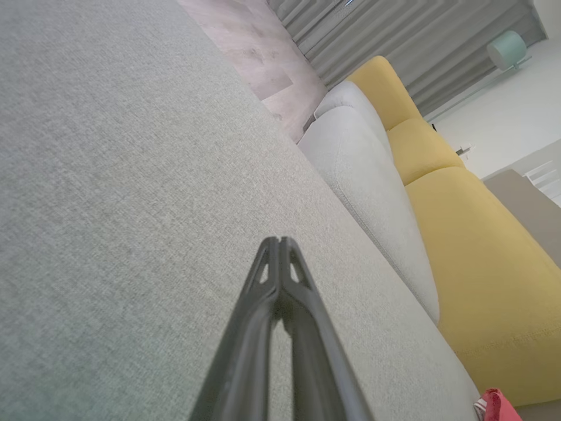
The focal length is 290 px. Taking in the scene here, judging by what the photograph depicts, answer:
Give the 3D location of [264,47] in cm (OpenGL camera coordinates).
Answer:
(-11.7, 118.9, -210.7)

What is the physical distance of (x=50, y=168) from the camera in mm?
130

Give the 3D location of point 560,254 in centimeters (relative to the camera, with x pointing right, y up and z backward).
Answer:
(108.4, -16.8, -106.7)

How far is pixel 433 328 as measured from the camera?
0.500 meters

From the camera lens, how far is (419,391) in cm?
29.9

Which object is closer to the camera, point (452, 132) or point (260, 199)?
point (260, 199)

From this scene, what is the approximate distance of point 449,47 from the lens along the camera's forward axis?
3025mm

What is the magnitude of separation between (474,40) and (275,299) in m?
3.936

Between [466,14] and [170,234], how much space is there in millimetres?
3877

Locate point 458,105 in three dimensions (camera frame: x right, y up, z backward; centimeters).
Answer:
(181.9, 107.4, -293.6)

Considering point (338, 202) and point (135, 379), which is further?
point (338, 202)

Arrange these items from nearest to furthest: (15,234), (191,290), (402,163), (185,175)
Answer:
(15,234) < (191,290) < (185,175) < (402,163)

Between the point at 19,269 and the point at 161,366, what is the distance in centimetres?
7.0

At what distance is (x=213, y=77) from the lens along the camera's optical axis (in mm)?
308

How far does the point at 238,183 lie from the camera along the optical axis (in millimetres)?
233

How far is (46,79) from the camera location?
0.151m

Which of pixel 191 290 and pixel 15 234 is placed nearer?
pixel 15 234

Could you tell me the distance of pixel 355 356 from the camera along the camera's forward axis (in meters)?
0.238

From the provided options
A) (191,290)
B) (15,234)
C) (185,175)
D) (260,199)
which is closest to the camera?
(15,234)

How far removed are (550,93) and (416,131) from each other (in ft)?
3.046

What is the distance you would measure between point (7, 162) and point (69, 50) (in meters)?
0.097

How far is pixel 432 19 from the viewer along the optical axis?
116.04 inches

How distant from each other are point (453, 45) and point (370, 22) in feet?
2.964
